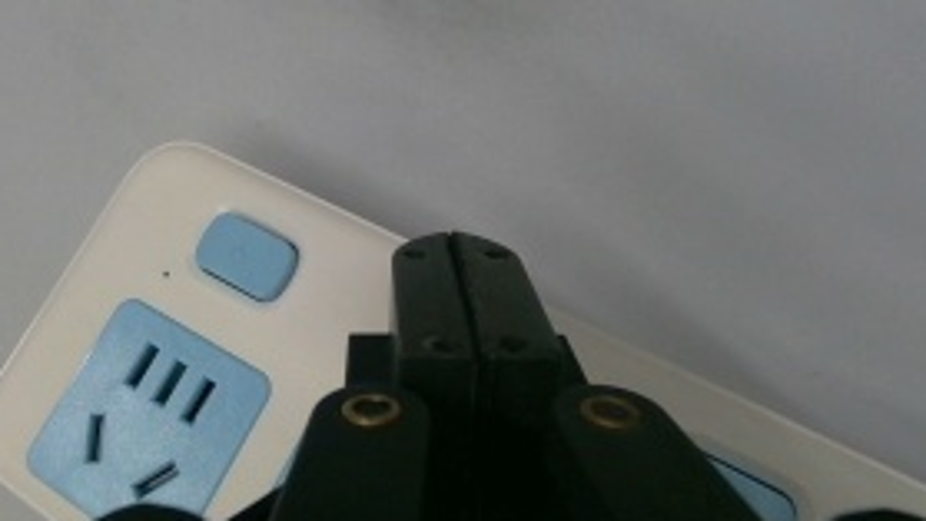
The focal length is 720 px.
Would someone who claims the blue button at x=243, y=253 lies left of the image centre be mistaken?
no
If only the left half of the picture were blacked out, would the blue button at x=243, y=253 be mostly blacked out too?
yes
